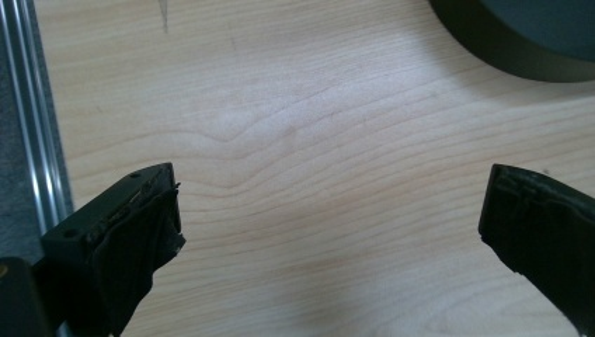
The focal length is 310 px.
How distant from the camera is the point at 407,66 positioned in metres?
0.157

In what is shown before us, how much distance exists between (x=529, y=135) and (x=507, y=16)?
0.061 m

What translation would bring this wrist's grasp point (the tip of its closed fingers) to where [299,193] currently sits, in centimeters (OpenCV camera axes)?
(-0.9, 1.1, 4.7)

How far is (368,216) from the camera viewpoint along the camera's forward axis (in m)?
0.157

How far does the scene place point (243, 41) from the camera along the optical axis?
0.162 metres

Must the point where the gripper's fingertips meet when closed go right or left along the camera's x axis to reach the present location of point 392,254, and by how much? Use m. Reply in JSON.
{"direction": "right", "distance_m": 0.039}

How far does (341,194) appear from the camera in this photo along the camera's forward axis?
0.157 m

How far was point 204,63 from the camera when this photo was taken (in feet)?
0.533

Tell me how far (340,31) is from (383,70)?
31 millimetres

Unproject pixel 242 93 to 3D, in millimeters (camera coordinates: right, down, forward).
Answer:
(-29, -40, 161)

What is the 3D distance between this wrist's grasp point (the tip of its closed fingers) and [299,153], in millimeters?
49

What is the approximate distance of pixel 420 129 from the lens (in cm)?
15.6

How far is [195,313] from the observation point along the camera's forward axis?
16.0cm

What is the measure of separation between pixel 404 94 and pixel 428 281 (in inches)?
3.79

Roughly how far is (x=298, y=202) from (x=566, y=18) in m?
0.143

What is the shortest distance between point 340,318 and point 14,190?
1052mm

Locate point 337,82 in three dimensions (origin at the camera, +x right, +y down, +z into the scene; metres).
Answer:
(0.021, -0.045, 0.159)

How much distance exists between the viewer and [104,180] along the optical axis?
0.164 meters

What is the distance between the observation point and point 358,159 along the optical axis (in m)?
0.157

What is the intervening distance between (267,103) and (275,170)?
3.6cm

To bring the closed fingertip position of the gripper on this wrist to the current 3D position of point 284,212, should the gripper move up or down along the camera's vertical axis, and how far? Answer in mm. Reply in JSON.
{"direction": "down", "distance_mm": 21}

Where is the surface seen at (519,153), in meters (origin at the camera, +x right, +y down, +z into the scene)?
(0.113, -0.008, 0.153)
